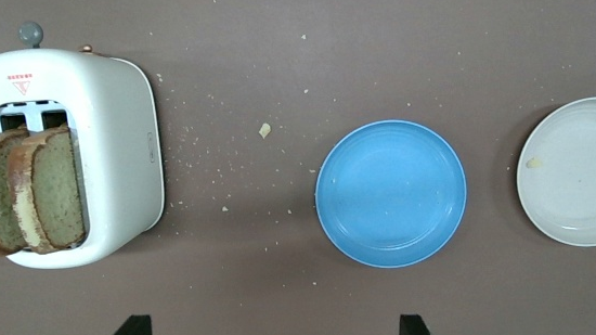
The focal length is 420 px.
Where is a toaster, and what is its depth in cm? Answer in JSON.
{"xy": [36, 87], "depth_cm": 40.2}
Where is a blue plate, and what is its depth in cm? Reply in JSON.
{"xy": [390, 197], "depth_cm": 57.6}
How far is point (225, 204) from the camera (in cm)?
58.4
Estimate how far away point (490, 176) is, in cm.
57.5
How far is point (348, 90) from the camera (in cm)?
56.1
